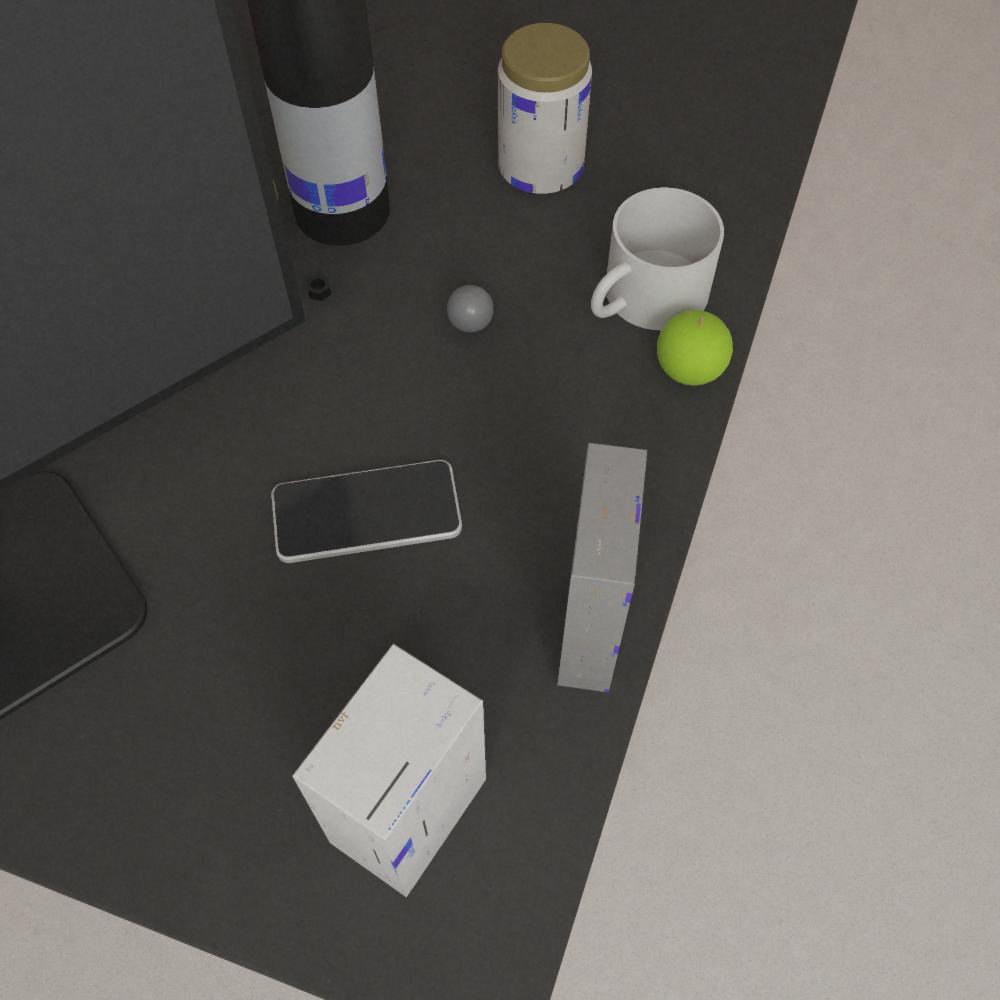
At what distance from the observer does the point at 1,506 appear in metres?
0.862

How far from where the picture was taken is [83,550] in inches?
33.20

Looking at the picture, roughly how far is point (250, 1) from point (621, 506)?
18.65 inches

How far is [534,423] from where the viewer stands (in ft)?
2.995

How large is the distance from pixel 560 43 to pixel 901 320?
119.7cm

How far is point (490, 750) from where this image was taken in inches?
30.56

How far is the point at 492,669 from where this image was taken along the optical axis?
2.645 ft

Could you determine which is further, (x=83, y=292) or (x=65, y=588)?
(x=65, y=588)

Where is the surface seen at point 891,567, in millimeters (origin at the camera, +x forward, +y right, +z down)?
(1711, 600, 103)

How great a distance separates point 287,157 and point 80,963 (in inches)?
42.11

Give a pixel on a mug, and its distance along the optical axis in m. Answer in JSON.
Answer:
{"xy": [664, 242], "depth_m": 0.992}

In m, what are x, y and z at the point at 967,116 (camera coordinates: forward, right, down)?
(2.210, 0.925, -0.759)

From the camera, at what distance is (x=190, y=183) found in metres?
0.655

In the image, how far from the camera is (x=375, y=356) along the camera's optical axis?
0.947 meters

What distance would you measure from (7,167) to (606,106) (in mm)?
674

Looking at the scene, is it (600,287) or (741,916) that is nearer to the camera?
(600,287)

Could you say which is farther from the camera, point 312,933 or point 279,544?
point 279,544

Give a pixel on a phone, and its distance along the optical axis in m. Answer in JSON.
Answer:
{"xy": [365, 511], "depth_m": 0.862}

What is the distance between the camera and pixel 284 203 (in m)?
1.036
